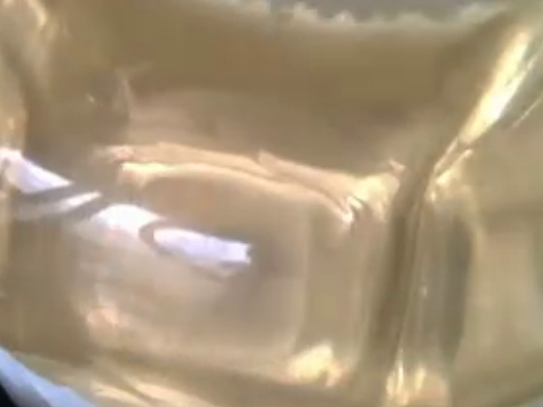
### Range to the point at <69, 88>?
It's roughly 17.8 cm from the lens.

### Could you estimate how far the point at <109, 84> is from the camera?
I'd estimate 18.2 cm.

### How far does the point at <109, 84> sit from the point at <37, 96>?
Just about 2.1 cm.

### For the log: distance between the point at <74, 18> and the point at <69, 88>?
I'd say 2.4 cm.

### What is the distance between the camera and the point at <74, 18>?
Roughly 18.6 cm from the viewpoint.

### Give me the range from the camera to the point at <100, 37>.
Maybe 18.7 cm.

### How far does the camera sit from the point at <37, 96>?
Estimated at 17.5 cm.

